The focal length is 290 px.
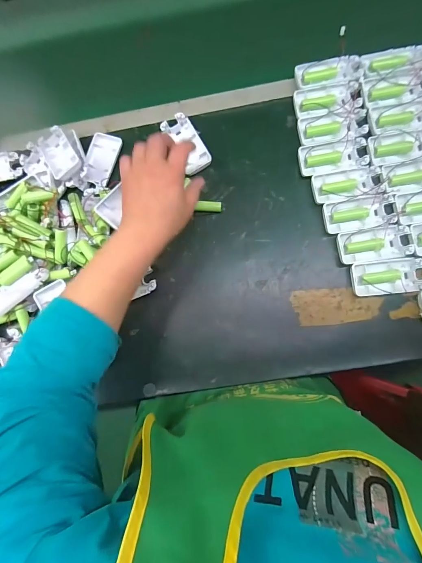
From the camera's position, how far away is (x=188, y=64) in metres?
0.55

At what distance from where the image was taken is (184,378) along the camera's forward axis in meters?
0.41

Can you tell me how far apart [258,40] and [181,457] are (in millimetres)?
651

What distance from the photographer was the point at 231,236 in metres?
0.43

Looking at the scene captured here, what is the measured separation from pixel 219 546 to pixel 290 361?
0.26 metres

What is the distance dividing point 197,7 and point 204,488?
0.70 meters

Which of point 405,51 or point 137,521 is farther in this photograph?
point 405,51

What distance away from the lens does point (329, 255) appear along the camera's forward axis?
42.5 cm

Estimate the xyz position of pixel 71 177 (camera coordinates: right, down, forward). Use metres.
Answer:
(-0.208, -0.154, 0.439)

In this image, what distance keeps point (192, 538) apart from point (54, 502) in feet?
0.34

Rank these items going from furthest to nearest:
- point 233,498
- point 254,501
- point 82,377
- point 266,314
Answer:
1. point 266,314
2. point 82,377
3. point 254,501
4. point 233,498

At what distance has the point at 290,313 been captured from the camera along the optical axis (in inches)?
16.27

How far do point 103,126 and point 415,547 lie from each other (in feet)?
1.98

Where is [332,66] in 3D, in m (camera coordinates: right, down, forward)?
(0.187, -0.329, 0.451)

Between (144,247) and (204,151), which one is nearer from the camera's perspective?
(144,247)

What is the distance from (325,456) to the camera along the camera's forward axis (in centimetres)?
23.4

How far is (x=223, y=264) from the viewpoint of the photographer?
1.412 ft

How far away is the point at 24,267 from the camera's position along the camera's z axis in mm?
406

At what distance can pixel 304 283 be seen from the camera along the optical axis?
42.5 cm

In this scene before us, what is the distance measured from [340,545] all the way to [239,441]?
0.10 m

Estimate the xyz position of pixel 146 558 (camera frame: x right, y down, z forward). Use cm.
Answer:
(-3.2, 14.0, 14.9)

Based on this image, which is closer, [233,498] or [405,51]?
[233,498]

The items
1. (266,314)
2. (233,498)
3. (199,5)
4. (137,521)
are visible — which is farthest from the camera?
(199,5)
